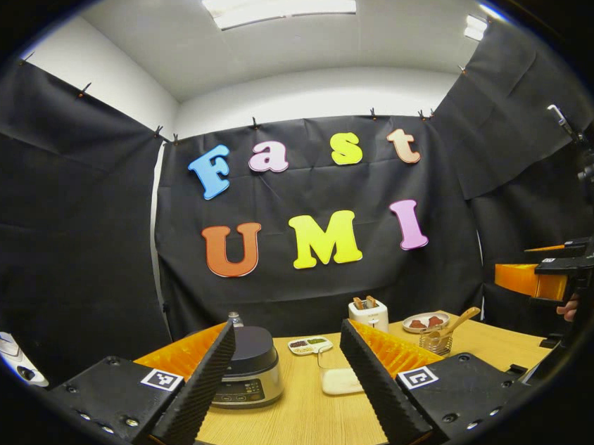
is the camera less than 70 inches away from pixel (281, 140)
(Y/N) Y
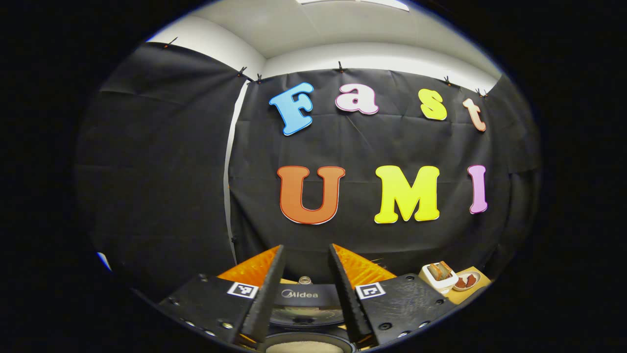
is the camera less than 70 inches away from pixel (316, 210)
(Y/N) Y
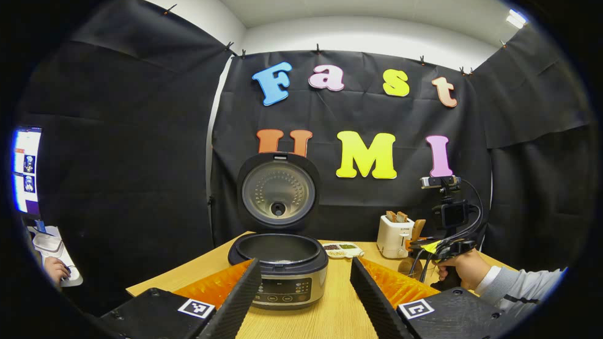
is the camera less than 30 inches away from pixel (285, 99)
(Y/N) N
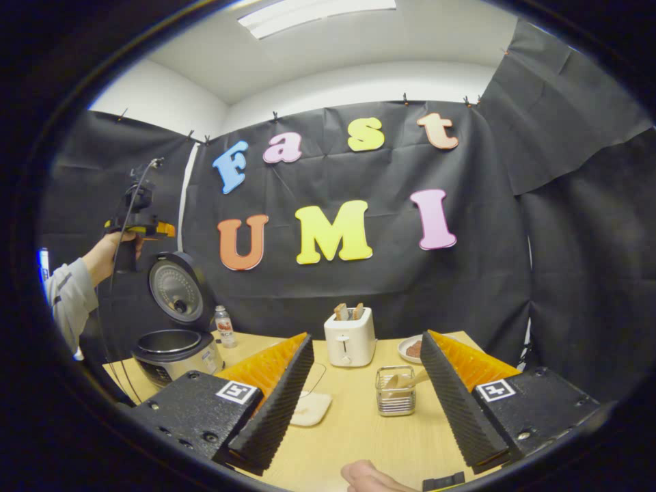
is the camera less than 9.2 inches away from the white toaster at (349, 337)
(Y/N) N
